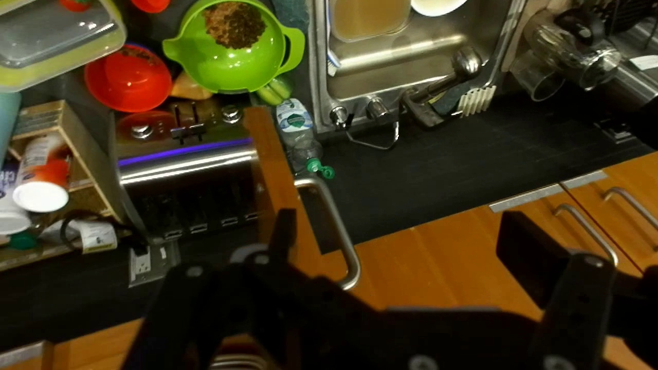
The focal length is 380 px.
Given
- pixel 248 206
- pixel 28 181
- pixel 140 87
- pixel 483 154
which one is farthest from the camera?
pixel 483 154

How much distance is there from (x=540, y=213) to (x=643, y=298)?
0.528 meters

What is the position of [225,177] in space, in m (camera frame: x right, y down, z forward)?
(-0.212, -0.015, 0.769)

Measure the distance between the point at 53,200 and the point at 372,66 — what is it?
818 millimetres

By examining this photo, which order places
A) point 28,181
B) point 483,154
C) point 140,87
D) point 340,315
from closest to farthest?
point 340,315 < point 28,181 < point 140,87 < point 483,154

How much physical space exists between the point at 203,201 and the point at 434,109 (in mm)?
639

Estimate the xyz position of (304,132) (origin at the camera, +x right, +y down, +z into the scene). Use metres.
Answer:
(-0.057, -0.117, 0.844)

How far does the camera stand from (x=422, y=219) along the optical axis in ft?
3.170

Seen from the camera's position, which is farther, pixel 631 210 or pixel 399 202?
pixel 399 202

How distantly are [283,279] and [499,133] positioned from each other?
1172 millimetres

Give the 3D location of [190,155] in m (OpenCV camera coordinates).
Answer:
(-0.270, -0.058, 0.733)

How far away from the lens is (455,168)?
1.059 meters

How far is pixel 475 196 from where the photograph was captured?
1.006 m

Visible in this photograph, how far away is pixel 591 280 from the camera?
0.336ft

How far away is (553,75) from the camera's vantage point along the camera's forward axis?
1005 millimetres

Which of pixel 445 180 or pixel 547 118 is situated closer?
pixel 445 180

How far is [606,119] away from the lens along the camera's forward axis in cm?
109.7

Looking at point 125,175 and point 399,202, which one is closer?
point 125,175

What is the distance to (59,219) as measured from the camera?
78.6 cm

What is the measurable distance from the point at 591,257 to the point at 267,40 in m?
0.731

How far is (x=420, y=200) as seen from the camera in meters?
0.999

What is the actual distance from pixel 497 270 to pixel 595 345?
497 mm

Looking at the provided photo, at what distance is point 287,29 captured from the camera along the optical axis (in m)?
0.691
